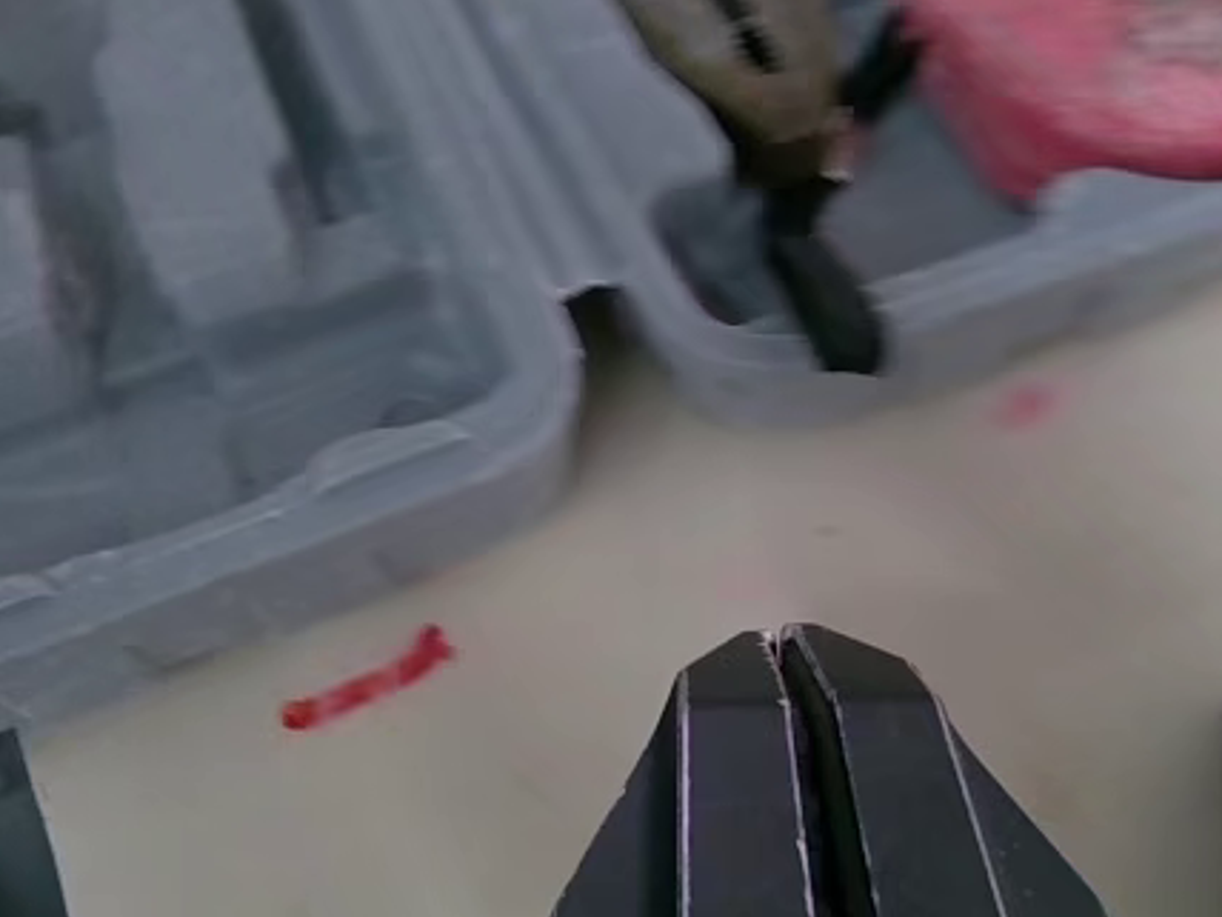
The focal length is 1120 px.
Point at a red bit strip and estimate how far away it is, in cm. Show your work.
Location: (426, 655)
Endpoints: (288, 729), (448, 641)
Apparent span = √((448 − 288)² + (729 − 641)²) = 183 px
Actual span ≈ 2.0 cm
Distance from the camera = focal length × actual span / apparent span = 1120 × 2.0 / 183 = 12.2 cm
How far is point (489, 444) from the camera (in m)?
0.12
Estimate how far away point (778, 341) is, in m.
0.13
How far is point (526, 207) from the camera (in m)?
0.14
